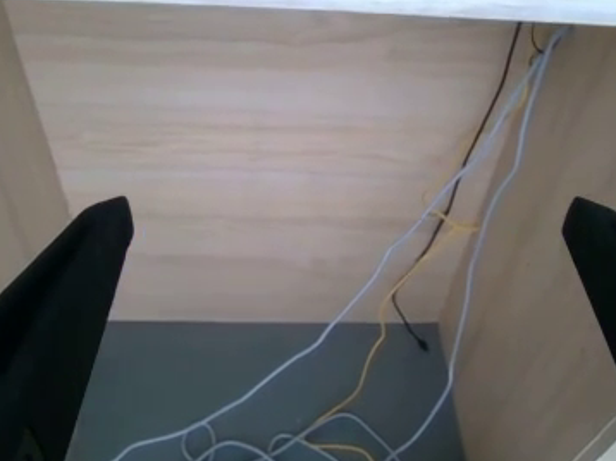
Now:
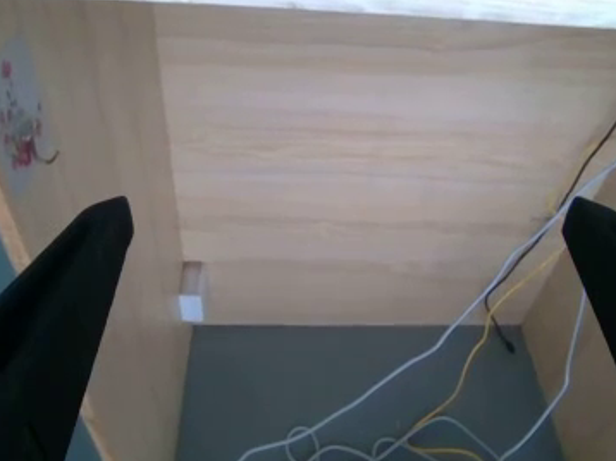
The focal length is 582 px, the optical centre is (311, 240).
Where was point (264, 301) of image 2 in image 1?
[171, 297]
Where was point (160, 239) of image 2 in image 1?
[32, 231]
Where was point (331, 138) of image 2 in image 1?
[204, 132]
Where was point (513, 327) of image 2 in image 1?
[428, 325]
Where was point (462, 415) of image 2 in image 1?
[363, 412]
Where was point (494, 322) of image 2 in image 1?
[403, 320]
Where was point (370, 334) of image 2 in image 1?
[282, 331]
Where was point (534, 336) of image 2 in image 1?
[445, 333]
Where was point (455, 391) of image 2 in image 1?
[359, 388]
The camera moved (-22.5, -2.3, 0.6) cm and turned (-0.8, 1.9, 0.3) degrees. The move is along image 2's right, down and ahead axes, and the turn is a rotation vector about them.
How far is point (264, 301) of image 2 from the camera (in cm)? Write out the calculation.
Match in image 1: (171, 297)
Lens distortion: small
Without the rotation = (171, 297) rotated by (0.8, -1.9, -0.3) degrees = (151, 290)
Shift in x = 151 - 264 = -113 px
Pixels from centre = 151 - 311 = -160 px
Depth = (focal length · move right - pixels from centre · move ahead) / shift = (582 · (-22.5) - (-160) · 0.6) / (-113) = (-13095 - (-96)) / (-113) = -12999 / (-113) = 115.0 cm
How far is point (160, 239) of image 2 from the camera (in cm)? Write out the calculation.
Match in image 1: (32, 231)
Lens distortion: small
Without the rotation = (32, 231) rotated by (0.8, -1.9, -0.3) degrees = (8, 224)
Shift in x = 8 - 160 = -152 px
Pixels from centre = 8 - 311 = -303 px
Depth = (focal length · move right - pixels from centre · move ahead) / shift = (582 · (-22.5) - (-303) · 0.6) / (-152) = (-13095 - (-181.8)) / (-152) = -12913.2 / (-152) = 85.0 cm
